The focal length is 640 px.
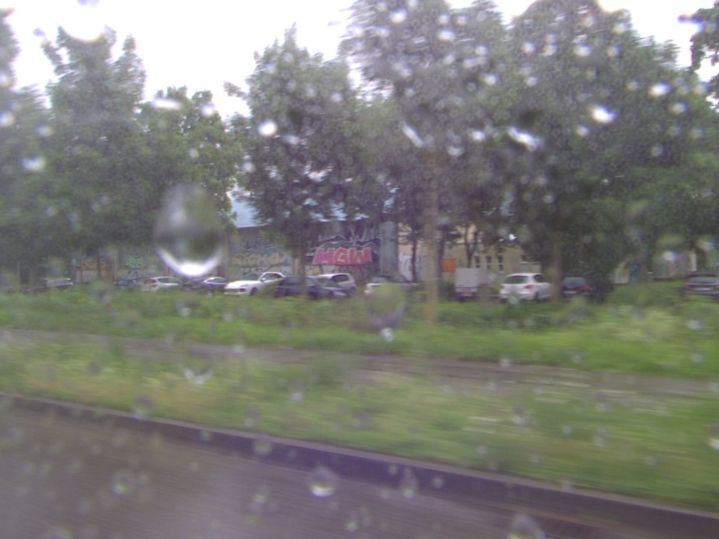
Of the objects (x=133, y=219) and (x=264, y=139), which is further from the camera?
(x=264, y=139)

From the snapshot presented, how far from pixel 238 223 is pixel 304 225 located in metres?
29.6

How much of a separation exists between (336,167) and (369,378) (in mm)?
15399

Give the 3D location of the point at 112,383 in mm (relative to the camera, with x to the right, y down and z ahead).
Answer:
(-2945, 1314, 7691)

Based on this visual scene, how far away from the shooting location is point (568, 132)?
16.2 meters

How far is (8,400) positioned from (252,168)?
52.7 ft

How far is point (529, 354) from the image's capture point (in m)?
10.4

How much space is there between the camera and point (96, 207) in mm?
17821

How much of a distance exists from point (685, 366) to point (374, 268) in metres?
35.7

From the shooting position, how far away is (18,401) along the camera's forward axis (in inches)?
310

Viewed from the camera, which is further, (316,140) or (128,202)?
(316,140)

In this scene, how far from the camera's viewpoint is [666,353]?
9729 mm

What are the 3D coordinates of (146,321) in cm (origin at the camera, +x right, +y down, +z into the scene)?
(-566, 132, 1717)

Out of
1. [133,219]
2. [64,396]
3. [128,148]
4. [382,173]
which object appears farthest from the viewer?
[133,219]

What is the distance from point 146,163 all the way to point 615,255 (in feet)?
83.3

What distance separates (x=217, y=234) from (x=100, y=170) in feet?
92.1

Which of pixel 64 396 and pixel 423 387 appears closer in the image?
pixel 423 387

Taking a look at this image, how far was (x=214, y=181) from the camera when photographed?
4233 centimetres

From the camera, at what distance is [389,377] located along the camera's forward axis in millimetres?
7355

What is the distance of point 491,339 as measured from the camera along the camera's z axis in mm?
11162

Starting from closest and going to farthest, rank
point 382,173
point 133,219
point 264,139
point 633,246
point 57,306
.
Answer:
point 382,173 < point 133,219 < point 57,306 < point 264,139 < point 633,246

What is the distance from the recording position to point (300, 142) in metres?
22.6

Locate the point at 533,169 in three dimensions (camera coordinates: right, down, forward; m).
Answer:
(5.21, -2.87, 19.16)
